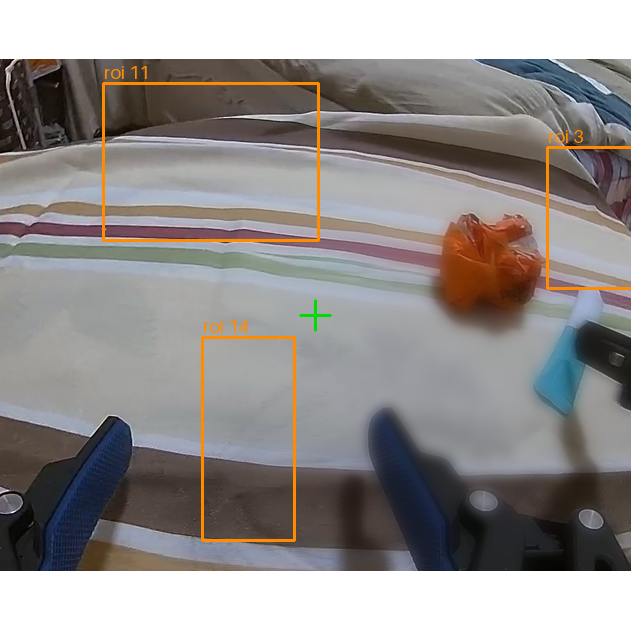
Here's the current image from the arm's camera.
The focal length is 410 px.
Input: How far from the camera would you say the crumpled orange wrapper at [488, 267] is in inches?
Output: ~7.0 inches
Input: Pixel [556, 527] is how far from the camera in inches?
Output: ~3.0 inches
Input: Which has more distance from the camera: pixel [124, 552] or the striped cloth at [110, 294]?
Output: the striped cloth at [110, 294]
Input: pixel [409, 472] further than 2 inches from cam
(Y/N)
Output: Y
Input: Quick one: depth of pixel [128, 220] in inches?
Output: ~8.1 inches
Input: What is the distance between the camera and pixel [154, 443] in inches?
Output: ~5.0 inches
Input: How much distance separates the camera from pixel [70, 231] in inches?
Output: ~7.7 inches
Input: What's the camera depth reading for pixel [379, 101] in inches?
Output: ~16.4 inches
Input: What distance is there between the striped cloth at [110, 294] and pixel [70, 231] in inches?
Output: ~2.5 inches
